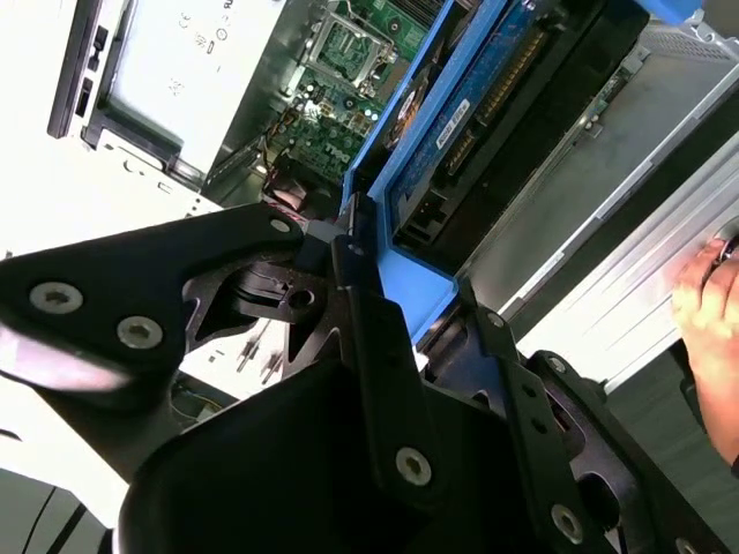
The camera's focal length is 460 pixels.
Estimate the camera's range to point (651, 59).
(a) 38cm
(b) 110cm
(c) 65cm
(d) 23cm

(a) 38cm

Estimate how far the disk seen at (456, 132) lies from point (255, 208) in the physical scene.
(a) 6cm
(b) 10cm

(a) 6cm

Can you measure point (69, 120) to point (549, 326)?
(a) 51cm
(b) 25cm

(a) 51cm

